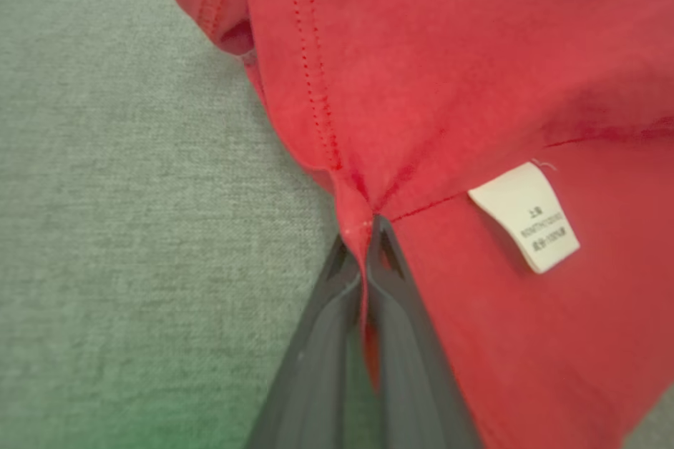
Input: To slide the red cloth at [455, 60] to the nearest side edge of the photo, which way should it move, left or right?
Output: right
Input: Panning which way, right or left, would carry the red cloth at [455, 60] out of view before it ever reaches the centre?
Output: left
